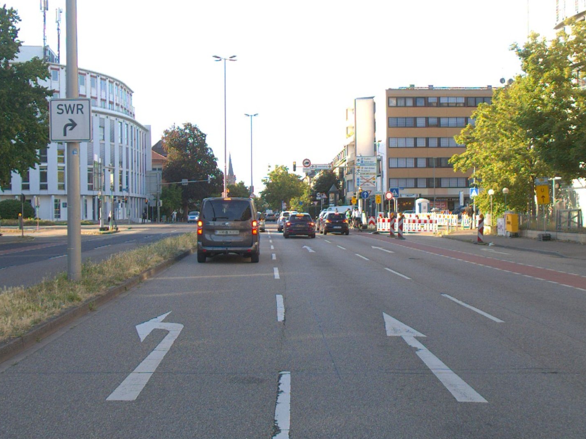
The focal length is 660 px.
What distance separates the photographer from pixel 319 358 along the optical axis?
23.5ft

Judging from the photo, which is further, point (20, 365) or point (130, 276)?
point (130, 276)

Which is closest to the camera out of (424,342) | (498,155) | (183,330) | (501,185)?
(424,342)

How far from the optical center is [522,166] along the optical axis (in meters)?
37.9

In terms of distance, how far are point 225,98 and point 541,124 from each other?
32.6 metres

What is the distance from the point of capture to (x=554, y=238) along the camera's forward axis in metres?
33.0

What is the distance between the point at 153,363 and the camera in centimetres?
684

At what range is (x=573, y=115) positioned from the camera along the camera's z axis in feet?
94.4

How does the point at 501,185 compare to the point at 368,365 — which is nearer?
the point at 368,365

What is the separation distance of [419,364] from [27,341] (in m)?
4.27

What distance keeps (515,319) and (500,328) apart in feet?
3.06

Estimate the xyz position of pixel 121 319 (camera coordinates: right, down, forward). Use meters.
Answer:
(-2.49, 1.39, 9.61)

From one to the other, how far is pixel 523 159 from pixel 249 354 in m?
33.2

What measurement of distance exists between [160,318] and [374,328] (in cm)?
308

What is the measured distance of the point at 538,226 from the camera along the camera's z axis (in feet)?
118

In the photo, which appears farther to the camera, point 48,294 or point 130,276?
point 130,276

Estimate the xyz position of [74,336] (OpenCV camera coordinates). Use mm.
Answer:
(-2709, 1386, 8204)

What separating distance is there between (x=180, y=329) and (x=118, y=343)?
3.54ft

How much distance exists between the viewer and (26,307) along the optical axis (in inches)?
346

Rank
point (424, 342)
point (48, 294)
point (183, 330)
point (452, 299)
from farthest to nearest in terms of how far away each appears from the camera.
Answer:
point (452, 299) > point (48, 294) > point (183, 330) > point (424, 342)

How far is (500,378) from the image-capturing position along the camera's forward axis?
6326 mm

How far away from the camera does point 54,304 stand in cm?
956

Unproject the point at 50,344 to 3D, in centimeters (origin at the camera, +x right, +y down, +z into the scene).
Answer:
(-282, 139, 770)
